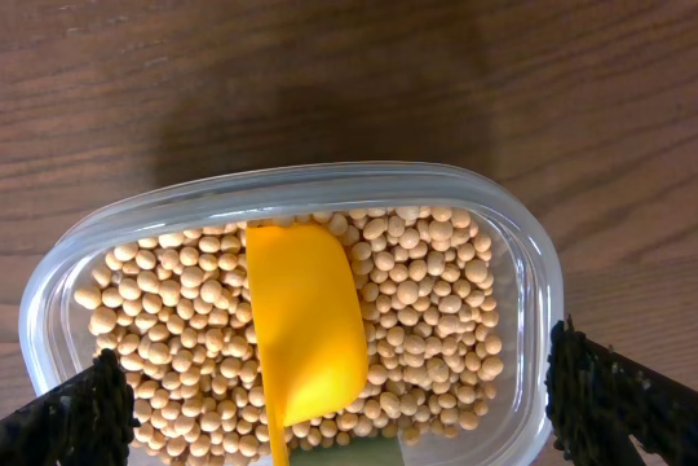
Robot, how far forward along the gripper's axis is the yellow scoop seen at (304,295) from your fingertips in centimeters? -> 4
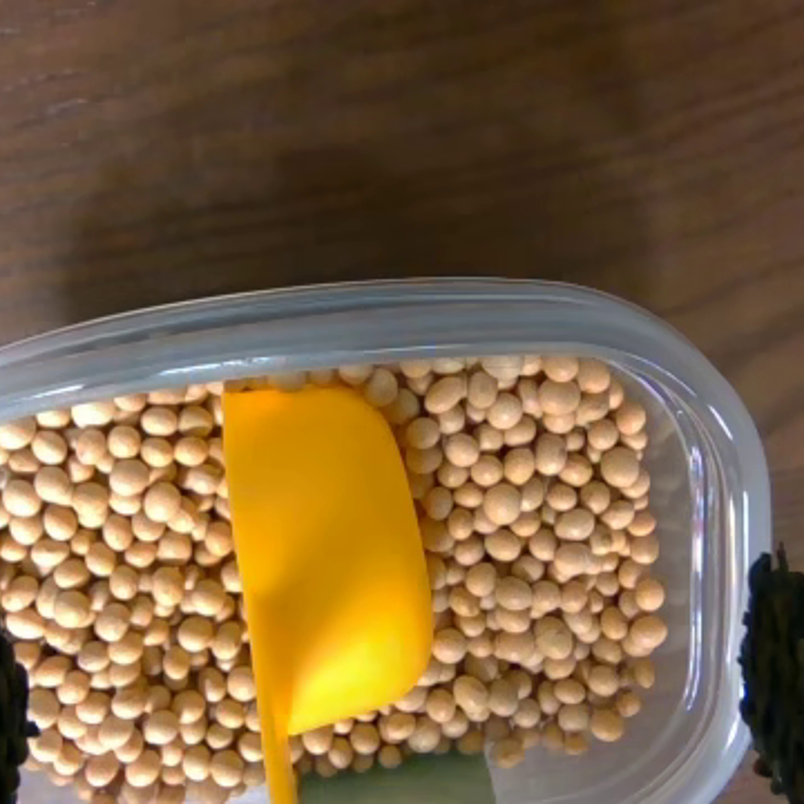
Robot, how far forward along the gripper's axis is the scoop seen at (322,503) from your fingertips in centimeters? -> 4
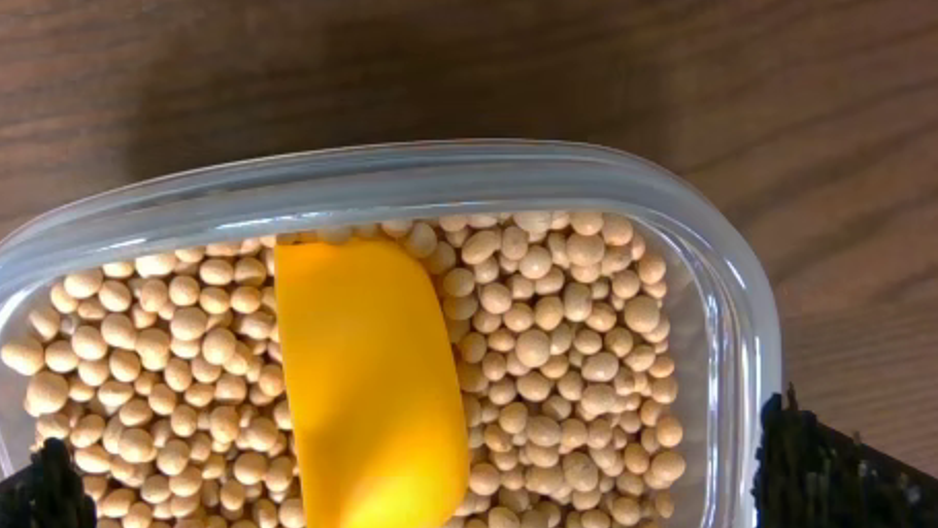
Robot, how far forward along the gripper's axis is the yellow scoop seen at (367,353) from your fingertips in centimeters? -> 4
